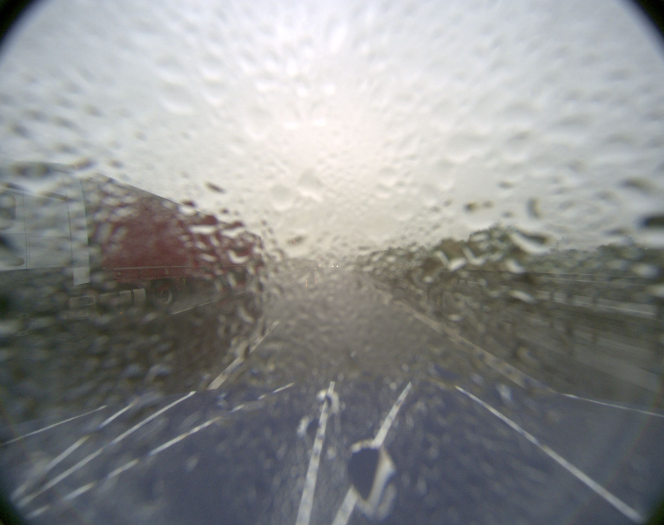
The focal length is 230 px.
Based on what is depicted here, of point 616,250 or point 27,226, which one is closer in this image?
point 27,226

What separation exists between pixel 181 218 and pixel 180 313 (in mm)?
3801

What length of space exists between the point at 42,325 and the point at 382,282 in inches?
666

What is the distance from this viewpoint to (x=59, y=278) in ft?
16.8

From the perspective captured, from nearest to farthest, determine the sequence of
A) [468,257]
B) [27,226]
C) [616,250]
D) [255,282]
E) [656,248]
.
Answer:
[27,226], [255,282], [656,248], [616,250], [468,257]

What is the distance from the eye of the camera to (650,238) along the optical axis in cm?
2191

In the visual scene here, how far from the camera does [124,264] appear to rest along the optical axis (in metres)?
6.63

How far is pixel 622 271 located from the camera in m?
22.3

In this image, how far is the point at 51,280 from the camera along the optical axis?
495cm

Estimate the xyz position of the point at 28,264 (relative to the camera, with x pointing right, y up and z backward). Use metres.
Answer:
(-6.01, 0.01, -4.60)

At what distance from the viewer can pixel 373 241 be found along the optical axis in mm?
3155

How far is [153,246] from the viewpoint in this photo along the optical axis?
25.3 ft

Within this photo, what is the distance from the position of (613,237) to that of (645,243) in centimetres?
439

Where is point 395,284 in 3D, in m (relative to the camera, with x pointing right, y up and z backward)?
(4.36, -1.36, -16.42)

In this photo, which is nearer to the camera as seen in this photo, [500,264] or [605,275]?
[605,275]

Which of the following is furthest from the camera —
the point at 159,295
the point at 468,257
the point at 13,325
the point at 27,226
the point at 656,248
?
the point at 468,257

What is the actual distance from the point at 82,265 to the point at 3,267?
4.35 feet

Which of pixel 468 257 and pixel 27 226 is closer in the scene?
pixel 27 226

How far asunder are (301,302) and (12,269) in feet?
24.5

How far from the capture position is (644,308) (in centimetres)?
315

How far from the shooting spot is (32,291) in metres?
4.61

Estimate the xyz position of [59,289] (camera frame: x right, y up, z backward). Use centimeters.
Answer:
(-598, -53, -509)

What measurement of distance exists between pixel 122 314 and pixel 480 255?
2590 inches
